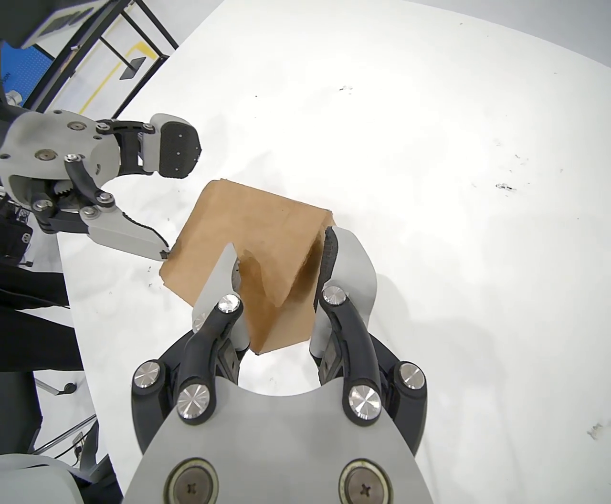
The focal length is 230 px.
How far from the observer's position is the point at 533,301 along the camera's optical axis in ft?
0.432

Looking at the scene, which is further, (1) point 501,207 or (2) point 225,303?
(1) point 501,207

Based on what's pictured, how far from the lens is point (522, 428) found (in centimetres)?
11.7

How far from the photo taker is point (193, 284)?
0.140 meters

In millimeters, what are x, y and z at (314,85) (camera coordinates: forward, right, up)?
(253, 23, 181)

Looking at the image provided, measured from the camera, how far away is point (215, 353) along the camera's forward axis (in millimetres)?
71

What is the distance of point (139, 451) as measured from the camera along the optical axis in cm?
21.5

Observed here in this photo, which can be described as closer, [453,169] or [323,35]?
[453,169]

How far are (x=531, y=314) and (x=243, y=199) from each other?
19.4cm

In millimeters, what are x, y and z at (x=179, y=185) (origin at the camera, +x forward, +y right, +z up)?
(297, -150, 77)

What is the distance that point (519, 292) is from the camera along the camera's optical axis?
5.36 inches

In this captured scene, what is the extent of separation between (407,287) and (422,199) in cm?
7.0

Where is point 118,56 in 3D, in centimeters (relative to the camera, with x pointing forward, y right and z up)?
(187.1, -154.2, 167.5)

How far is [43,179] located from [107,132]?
5.8cm

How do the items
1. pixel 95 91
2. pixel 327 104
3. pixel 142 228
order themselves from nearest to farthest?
pixel 142 228 → pixel 327 104 → pixel 95 91

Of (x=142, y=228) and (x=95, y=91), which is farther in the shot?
(x=95, y=91)

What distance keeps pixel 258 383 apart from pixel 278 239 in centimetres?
13.4

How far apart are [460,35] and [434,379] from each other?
305mm

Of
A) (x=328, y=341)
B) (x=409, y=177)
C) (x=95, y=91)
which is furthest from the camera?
(x=95, y=91)

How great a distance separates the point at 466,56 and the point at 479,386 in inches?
10.71

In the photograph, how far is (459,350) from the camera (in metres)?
0.141

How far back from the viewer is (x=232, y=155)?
0.273 meters

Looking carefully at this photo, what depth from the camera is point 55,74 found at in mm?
850
